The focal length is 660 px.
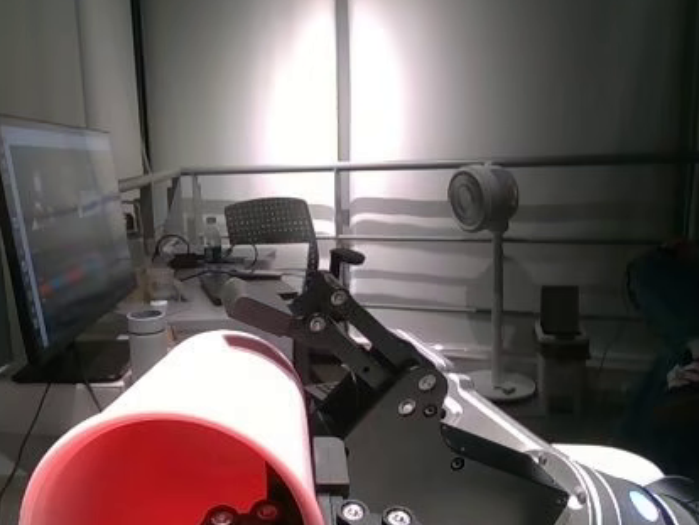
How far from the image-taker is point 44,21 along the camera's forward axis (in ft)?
6.503

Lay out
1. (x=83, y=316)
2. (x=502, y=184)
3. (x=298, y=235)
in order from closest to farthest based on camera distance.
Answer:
(x=83, y=316) → (x=502, y=184) → (x=298, y=235)

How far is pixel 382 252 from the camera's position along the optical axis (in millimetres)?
3588

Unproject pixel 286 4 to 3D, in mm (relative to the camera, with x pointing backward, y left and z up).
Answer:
(-3346, 326, 1309)

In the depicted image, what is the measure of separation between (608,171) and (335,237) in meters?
1.384

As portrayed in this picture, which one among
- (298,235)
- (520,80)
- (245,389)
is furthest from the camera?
(520,80)

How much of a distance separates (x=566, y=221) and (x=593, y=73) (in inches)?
28.35

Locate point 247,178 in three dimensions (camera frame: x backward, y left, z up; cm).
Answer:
(-355.1, 55.7, 45.6)

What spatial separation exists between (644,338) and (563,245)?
1.973ft

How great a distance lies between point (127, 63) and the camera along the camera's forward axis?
308.2cm

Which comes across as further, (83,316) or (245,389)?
(83,316)

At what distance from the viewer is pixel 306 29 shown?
3.366 metres

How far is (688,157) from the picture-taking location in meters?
3.337

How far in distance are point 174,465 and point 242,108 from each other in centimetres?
343.8

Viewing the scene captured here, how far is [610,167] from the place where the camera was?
339.1 cm

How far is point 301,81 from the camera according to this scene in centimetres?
342.6

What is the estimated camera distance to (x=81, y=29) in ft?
7.818

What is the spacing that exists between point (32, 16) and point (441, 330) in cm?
251.9

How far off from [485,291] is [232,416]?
350.2 centimetres

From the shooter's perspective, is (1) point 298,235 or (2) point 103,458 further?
(1) point 298,235

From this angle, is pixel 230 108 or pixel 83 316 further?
pixel 230 108

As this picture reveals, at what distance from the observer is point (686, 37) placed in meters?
3.232

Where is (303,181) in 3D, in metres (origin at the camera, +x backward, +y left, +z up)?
(-3.523, 0.254, 0.430)
